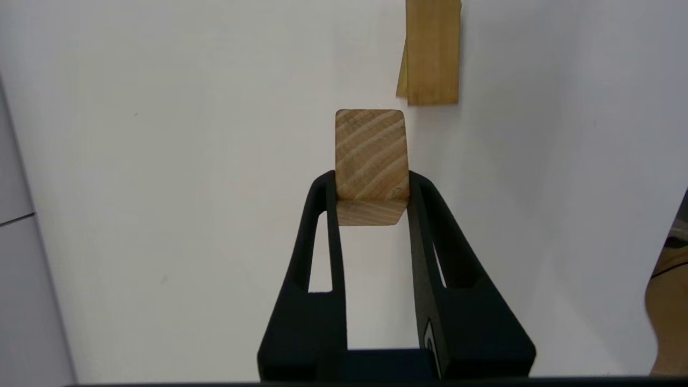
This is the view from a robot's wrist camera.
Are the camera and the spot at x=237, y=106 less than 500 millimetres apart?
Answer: Yes
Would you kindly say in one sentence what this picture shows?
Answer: The picture shows a black gripper holding a wooden block over a white surface, with more wooden pieces lying near the top.
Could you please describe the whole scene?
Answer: A black two-fingered gripper holds a light wooden block with visible grain above a white surface. Near the top edge, flat pieces of wood lie on the surface, partly overlapping. A grey area runs along the left edge, and something brown and dark is partly visible at the right edge.
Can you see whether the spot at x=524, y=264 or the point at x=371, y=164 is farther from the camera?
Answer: The spot at x=524, y=264
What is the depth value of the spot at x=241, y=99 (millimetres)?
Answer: 277 millimetres
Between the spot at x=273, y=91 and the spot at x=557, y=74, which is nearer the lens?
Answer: The spot at x=557, y=74
